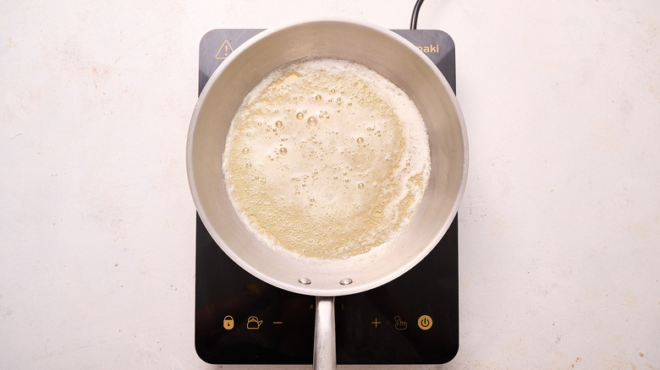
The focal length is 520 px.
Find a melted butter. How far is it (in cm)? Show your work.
Position in the image: (326, 159)
Endpoints: (222, 169), (427, 150)
Size in pixels = √((427 − 222)² + (169 − 150)²) = 206 px
Actual size ≈ 21.3 cm
Depth = focal length × actual size ÷ size in pixels = 520 × 21.3 ÷ 206 = 53.8 cm
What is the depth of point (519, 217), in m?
0.579
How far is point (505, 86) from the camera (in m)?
0.585
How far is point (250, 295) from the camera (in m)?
0.536
